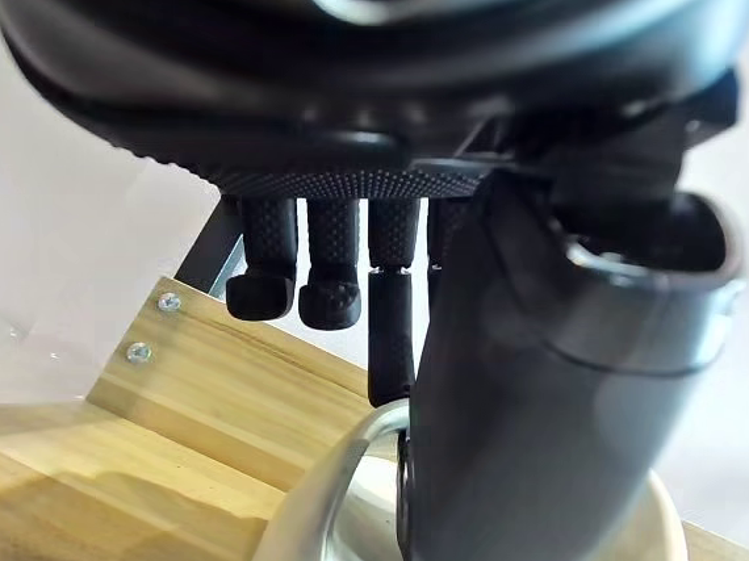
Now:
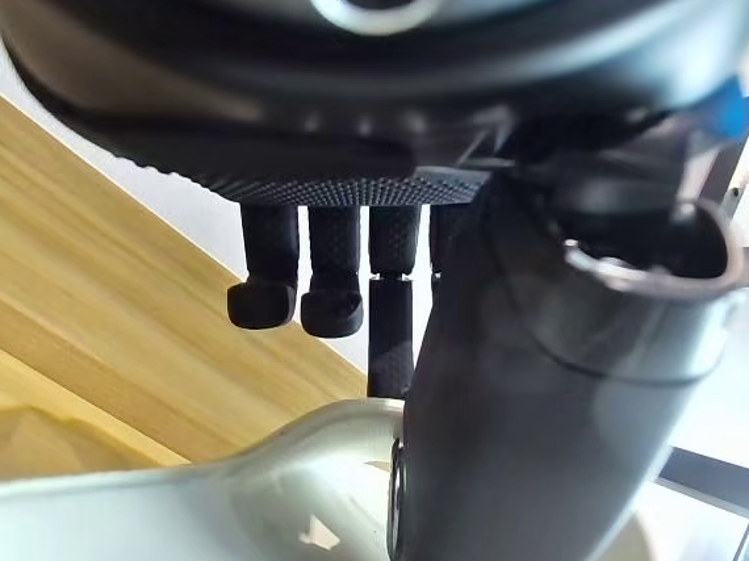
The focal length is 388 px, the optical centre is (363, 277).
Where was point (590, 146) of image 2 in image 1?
on the gripper
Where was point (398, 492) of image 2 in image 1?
on the gripper
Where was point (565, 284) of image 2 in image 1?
on the gripper
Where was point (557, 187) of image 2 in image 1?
on the gripper
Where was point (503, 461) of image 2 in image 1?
on the gripper
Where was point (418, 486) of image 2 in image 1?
on the gripper
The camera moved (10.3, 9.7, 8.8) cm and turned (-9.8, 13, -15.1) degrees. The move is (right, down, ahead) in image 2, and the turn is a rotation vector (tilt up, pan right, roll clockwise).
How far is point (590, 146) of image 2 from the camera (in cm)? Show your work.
In image 1: it moves with the camera, so can't triangulate
Depth ≈ 4.8 cm
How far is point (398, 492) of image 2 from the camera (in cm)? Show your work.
In image 1: it moves with the camera, so can't triangulate
Depth ≈ 7.0 cm
